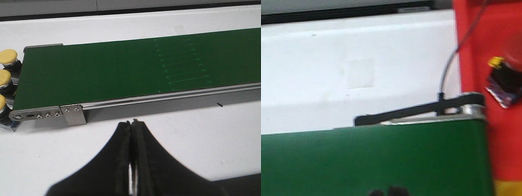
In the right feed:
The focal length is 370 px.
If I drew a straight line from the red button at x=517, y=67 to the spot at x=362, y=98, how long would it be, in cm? Best guess: 16.5cm.
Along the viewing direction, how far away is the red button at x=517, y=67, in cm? The depth is 31.6cm.
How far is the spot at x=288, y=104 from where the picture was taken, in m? Looks like 0.410m.
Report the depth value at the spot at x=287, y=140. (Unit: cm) It's 30.8cm away.
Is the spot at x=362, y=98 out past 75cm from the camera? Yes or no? no
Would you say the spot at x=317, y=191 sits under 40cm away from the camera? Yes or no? yes
